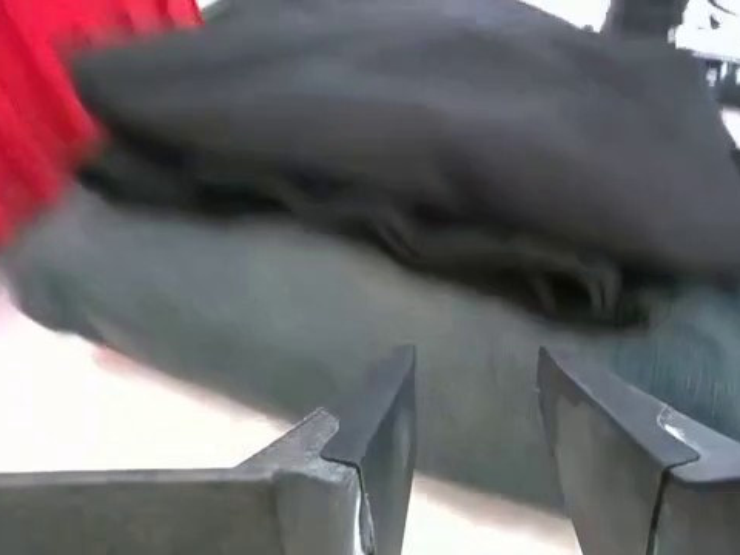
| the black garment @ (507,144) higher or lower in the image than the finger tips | Higher |
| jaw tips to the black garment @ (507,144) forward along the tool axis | 0.067 metres |
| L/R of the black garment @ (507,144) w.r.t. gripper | Right |
